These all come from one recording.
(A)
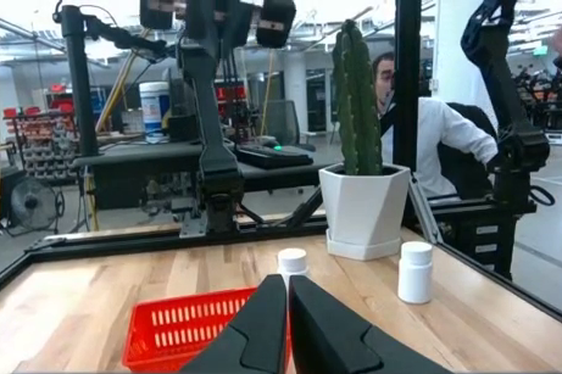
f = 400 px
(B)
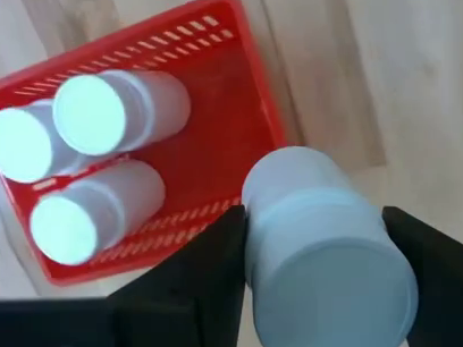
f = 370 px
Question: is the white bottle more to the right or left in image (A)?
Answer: right

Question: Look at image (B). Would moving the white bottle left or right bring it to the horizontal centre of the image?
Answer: right

